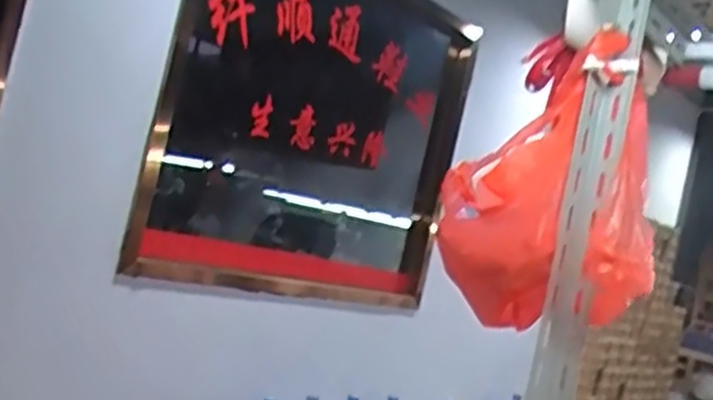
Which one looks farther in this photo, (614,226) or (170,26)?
(170,26)

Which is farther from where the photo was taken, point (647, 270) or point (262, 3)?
point (262, 3)

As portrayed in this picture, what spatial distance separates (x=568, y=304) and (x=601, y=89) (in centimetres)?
20.8

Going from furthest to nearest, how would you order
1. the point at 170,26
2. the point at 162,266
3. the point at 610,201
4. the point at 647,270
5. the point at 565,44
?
1. the point at 162,266
2. the point at 170,26
3. the point at 565,44
4. the point at 610,201
5. the point at 647,270

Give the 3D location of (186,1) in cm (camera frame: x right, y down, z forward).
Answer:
(-57.5, -67.1, 255.2)

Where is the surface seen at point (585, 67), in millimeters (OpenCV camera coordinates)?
(216, -125, 713)

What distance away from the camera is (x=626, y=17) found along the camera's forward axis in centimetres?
75.4

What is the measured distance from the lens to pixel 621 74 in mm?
719

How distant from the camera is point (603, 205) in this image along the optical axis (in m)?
0.701

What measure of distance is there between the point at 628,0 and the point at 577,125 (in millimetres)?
141

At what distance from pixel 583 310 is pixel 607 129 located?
0.174 metres

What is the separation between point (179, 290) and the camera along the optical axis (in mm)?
2760

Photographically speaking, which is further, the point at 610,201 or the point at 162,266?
the point at 162,266

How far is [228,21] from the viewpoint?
268.6 cm

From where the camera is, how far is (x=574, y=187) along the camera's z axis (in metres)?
0.720

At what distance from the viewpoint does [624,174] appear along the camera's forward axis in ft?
2.288

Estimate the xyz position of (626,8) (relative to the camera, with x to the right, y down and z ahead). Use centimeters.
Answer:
(26.8, -19.0, 74.9)

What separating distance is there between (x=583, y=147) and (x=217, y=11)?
2.132 metres

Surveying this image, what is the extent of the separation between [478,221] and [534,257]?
7.4cm

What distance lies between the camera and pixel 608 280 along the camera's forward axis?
0.653 m

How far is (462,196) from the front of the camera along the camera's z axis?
61.9cm

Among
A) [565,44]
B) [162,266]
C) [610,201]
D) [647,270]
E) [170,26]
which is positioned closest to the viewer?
[647,270]

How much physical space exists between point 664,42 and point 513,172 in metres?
0.314
